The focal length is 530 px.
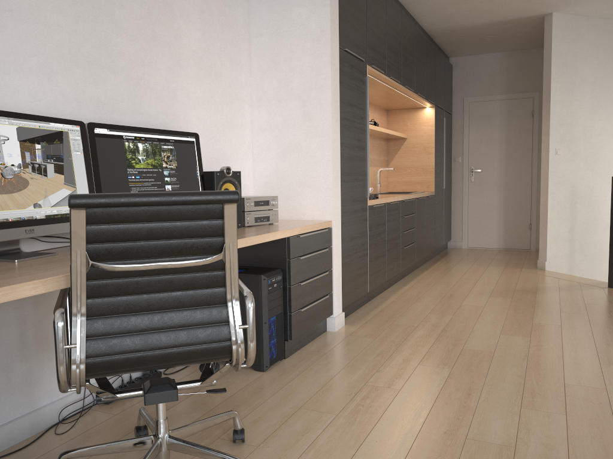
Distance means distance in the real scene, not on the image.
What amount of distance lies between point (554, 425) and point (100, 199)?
6.40 feet

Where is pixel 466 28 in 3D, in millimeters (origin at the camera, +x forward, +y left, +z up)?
(6013, -1807, 2282)

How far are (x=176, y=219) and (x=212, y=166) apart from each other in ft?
5.87

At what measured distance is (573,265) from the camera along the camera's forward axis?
19.2 ft

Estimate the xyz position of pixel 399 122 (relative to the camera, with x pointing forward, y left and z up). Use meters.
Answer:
(6.63, -1.16, 1.33)

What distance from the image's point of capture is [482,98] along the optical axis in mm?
7338

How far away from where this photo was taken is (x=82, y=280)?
4.93ft

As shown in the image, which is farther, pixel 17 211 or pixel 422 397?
pixel 422 397

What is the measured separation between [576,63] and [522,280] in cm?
243

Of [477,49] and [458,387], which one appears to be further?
[477,49]

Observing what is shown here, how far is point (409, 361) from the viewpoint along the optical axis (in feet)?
9.72

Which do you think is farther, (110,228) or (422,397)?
(422,397)

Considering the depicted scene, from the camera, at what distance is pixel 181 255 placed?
1.59 metres

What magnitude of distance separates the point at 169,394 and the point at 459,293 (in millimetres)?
3446

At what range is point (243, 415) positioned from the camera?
2.32 metres

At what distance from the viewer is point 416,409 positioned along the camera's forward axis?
2346mm

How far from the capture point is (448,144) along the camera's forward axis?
7.33 meters

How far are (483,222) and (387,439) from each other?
19.4 ft

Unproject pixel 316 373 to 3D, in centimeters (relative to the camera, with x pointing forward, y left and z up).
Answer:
(279, -5, -76)

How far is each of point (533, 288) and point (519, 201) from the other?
9.02 feet

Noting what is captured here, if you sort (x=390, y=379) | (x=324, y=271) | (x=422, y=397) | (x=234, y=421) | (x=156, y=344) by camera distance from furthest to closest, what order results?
(x=324, y=271), (x=390, y=379), (x=422, y=397), (x=234, y=421), (x=156, y=344)

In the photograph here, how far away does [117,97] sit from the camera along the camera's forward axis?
2553 mm

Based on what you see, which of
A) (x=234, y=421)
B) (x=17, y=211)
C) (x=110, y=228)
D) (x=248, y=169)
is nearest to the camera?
(x=110, y=228)
